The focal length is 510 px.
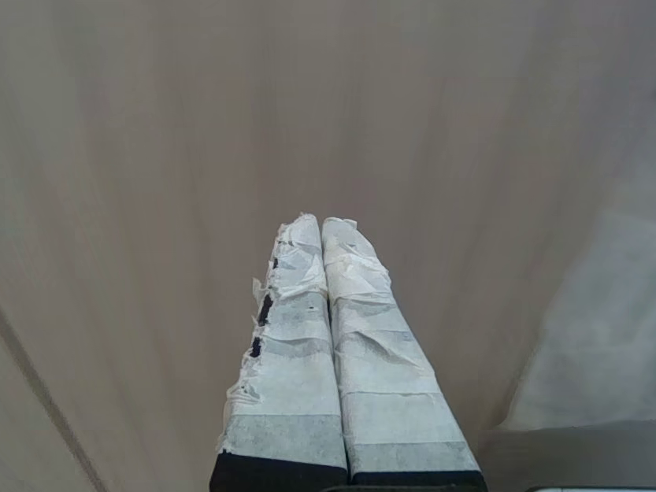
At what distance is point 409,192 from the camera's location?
1.018 feet

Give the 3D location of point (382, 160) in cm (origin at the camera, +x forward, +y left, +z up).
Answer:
(29.4, -2.9, 4.8)

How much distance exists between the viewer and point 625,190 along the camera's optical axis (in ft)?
1.533

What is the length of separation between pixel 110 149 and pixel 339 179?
5.03 inches

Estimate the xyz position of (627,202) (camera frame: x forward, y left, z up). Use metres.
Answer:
(0.449, -0.244, 0.035)

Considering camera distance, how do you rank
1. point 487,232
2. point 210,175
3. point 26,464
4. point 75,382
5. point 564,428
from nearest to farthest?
point 210,175, point 487,232, point 75,382, point 26,464, point 564,428

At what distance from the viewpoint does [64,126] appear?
0.258 m

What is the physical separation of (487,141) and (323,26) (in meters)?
0.112

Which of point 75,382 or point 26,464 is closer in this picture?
point 75,382

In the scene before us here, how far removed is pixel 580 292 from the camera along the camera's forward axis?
0.428 metres

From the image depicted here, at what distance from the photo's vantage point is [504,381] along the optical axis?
45.6 cm

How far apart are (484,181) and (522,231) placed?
5.3cm

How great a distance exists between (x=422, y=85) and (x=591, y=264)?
241mm

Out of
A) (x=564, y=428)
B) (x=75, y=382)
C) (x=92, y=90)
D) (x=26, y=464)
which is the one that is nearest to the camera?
(x=92, y=90)

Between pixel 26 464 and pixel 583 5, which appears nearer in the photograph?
pixel 583 5

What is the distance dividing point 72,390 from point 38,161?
0.223 metres

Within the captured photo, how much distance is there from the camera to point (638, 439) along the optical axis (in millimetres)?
592

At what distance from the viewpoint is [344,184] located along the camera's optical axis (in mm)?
302

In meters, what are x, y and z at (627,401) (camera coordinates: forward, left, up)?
(0.518, -0.287, -0.151)

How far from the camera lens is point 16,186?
27.7 centimetres

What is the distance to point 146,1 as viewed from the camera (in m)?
0.225

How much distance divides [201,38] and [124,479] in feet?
1.552
